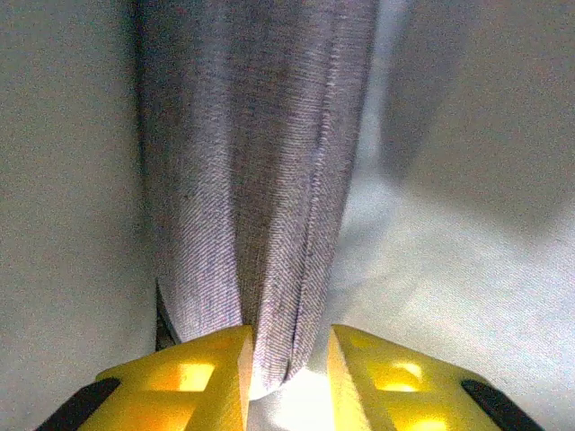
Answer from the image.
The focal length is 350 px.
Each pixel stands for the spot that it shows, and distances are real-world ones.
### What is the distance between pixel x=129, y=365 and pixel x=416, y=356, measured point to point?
About 5.8 centimeters, straight-line.

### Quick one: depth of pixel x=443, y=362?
Pixel x=443, y=362 sits about 7.1 centimeters away.

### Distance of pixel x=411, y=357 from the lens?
Close to 7.2 centimeters.

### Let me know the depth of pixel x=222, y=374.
Maybe 6.6 centimeters.

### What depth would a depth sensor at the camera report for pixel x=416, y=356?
7.3 centimeters or so.

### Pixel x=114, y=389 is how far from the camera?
About 6.1 centimeters.

